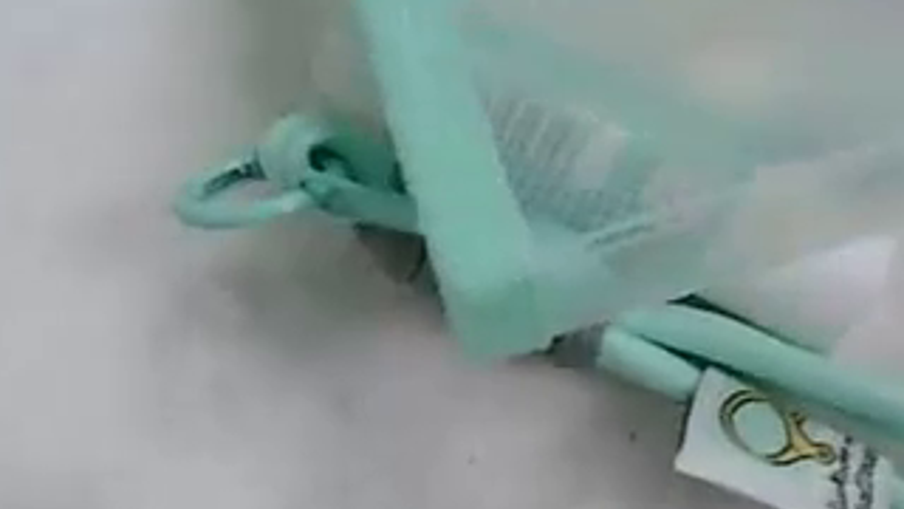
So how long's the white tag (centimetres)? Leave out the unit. 3.1
